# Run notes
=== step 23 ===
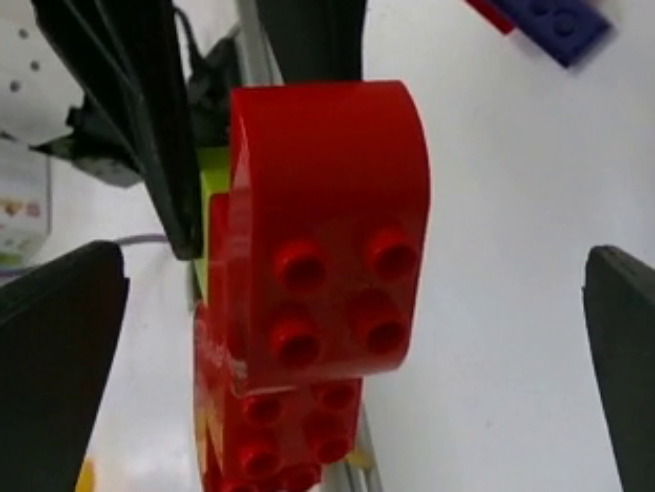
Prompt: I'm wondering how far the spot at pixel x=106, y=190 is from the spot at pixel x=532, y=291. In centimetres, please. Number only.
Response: 55.6

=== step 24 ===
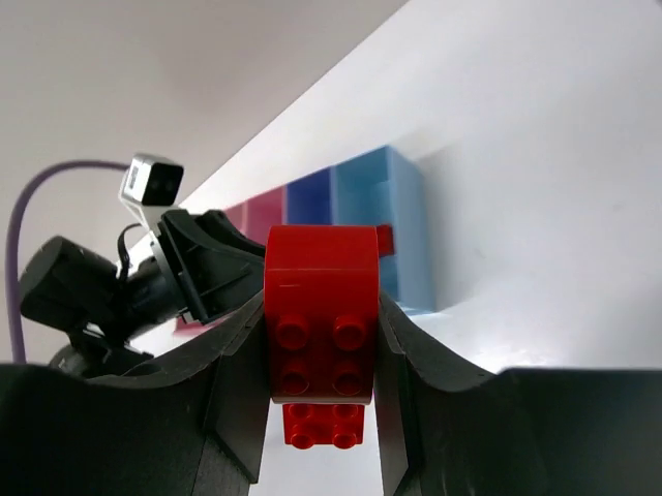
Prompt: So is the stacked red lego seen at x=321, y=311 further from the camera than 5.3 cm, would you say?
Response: Yes

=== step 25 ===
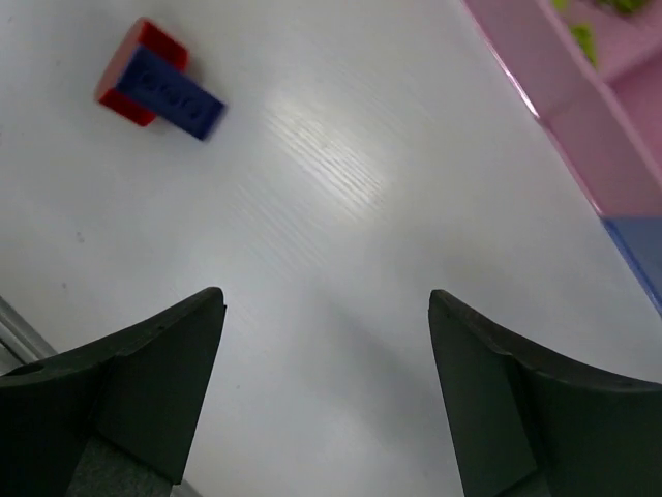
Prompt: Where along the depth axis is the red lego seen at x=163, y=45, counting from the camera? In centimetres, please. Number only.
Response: 26.2

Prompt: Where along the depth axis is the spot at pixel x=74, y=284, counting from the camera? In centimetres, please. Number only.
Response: 31.2

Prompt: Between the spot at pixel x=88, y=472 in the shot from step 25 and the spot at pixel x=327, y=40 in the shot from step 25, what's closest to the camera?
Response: spot at pixel x=88, y=472 in the shot from step 25

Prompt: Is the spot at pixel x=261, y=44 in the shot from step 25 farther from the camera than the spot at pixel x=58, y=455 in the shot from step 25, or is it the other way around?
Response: spot at pixel x=261, y=44 in the shot from step 25

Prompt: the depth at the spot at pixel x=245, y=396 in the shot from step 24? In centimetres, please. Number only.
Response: 9.4

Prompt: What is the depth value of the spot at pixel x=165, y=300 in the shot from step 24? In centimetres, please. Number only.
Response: 35.8

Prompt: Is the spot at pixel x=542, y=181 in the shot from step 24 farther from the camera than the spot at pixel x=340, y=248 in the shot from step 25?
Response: Yes

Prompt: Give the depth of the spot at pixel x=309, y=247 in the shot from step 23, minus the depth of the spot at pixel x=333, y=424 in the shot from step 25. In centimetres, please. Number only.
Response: -15.4

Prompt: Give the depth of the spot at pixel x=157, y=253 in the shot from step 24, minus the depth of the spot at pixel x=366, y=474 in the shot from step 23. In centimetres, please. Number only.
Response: -14.5

